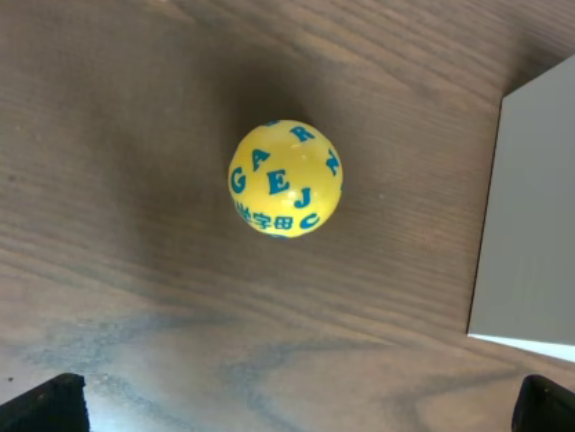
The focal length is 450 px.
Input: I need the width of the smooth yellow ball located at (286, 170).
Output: 6 cm
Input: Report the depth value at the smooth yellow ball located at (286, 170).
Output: 23 cm
